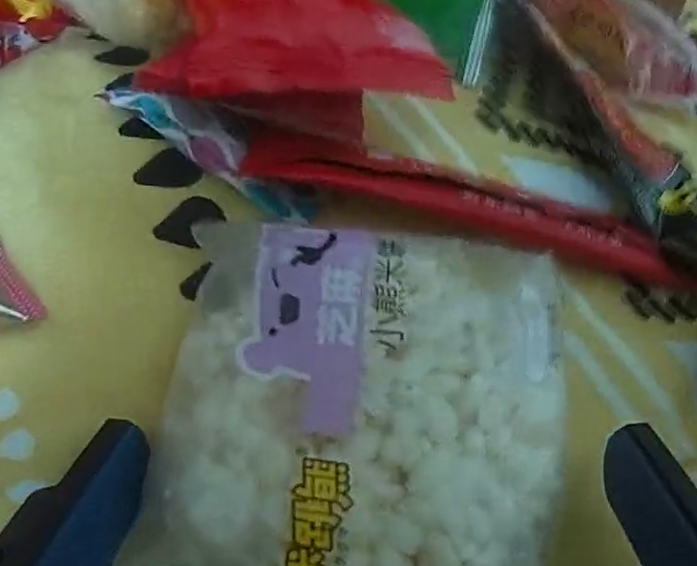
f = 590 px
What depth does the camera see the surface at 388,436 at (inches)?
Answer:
3.9 in
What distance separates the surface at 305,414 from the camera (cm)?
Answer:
10.1 cm
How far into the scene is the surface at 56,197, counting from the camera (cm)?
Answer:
13.8 cm
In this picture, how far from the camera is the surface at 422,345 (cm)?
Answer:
10.9 cm
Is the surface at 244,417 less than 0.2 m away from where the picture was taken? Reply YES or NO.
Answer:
YES
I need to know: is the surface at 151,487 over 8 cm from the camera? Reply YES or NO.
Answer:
YES
